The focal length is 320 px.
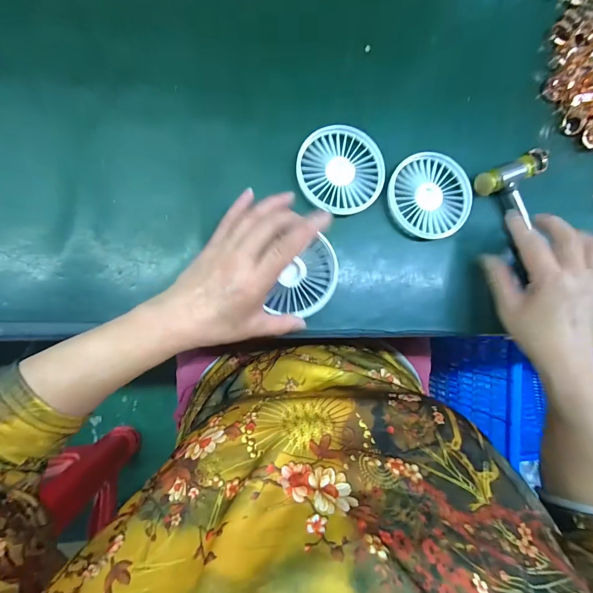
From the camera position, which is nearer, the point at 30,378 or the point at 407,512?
the point at 407,512

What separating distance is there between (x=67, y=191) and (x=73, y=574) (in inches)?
11.32

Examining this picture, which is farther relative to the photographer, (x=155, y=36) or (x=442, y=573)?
(x=155, y=36)

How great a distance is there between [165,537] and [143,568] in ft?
0.053

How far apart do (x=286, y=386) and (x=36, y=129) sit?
33.6 centimetres

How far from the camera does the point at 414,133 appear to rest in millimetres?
343

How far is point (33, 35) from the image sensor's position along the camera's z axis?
0.989 feet

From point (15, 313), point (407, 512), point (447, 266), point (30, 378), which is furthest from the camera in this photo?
point (447, 266)

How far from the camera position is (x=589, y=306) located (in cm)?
27.6

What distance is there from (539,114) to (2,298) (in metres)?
0.581

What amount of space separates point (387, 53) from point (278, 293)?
0.932ft

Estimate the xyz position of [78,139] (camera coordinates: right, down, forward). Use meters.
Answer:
(-0.202, -0.146, 0.301)

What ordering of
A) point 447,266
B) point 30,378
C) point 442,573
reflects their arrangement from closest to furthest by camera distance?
point 442,573 → point 30,378 → point 447,266

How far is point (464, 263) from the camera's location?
0.345 metres

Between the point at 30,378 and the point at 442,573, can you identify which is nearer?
the point at 442,573

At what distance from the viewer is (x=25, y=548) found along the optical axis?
0.651 ft

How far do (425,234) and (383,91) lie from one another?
160 millimetres

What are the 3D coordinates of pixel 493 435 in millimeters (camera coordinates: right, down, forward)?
(476, 336, 785)

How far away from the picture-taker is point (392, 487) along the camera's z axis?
20.4 centimetres

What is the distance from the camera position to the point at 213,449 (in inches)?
8.88

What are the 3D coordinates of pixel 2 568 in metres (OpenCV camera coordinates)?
(-0.160, 0.149, 0.177)

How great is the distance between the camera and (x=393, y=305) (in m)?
0.339

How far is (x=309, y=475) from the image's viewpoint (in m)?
0.207
